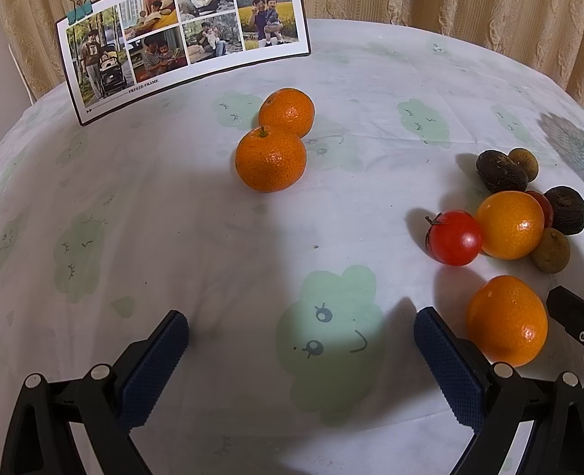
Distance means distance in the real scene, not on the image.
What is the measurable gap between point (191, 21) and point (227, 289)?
0.292 metres

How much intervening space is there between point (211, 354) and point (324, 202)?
96mm

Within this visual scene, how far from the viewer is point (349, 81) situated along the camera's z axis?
242mm

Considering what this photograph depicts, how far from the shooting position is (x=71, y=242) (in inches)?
5.68

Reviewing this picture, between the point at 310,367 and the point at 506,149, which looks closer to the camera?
the point at 310,367

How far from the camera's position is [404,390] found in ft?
0.306

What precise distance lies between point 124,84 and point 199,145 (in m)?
0.167

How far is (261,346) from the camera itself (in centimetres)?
10.8

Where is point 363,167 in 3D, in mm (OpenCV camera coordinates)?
(45, -44, 167)

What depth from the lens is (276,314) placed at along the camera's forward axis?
116mm

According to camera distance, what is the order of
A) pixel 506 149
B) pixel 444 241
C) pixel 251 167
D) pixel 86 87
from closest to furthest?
pixel 444 241
pixel 251 167
pixel 506 149
pixel 86 87

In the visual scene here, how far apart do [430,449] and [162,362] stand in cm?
10.8

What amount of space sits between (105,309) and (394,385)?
14.1 centimetres

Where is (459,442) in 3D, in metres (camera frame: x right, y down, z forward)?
(0.068, 0.085, 0.076)

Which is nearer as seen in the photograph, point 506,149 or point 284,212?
point 284,212

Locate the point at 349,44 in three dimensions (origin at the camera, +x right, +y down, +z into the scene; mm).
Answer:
(79, -269, 318)

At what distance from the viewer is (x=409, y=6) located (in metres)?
0.478

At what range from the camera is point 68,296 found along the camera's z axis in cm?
12.2

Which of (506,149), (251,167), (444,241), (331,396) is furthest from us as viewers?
(506,149)

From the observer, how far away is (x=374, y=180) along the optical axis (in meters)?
0.160

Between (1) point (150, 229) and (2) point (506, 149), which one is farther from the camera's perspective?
(2) point (506, 149)

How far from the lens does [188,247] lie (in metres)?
0.138

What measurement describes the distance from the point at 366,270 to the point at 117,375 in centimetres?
10.9
